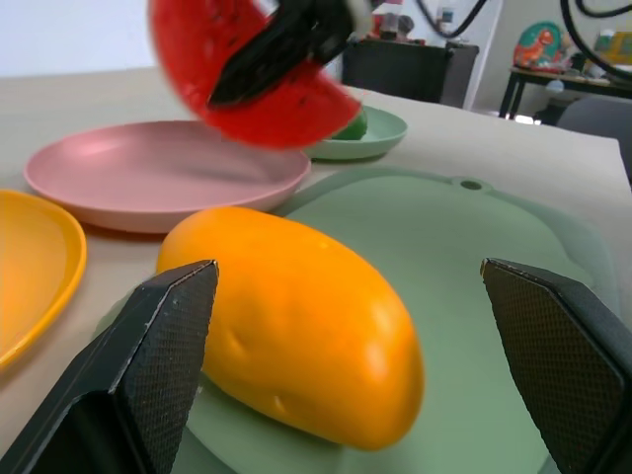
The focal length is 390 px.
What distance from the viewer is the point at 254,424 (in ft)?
0.41

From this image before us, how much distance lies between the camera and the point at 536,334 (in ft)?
0.25

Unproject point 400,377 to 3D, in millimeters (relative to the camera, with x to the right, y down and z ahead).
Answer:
(23, 38, 106)

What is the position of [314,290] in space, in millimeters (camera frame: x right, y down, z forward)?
(-1, 15, 113)

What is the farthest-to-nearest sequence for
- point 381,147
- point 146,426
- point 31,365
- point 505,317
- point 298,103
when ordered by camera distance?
point 381,147 > point 298,103 > point 31,365 > point 505,317 > point 146,426

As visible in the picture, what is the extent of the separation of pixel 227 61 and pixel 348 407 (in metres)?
0.21

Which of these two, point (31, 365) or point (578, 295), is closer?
point (578, 295)

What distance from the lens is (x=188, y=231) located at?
143 millimetres

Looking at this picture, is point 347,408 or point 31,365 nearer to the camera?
point 347,408

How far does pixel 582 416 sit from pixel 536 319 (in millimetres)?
19

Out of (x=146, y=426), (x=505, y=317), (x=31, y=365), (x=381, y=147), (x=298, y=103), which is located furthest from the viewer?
(x=381, y=147)

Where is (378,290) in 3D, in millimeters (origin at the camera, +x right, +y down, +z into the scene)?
(19, 16, 119)

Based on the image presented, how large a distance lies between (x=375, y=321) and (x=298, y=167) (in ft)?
0.71

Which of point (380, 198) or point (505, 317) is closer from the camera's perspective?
point (505, 317)

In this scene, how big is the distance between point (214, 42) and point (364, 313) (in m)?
0.21

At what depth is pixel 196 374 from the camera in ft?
0.27

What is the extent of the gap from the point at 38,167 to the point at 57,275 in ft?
0.44

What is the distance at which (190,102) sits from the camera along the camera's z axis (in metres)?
0.26

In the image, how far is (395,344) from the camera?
0.11 meters

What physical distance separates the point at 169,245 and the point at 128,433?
0.310ft

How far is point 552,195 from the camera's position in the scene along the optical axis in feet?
1.16

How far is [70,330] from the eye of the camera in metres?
0.17

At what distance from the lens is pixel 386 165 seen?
38.6 cm
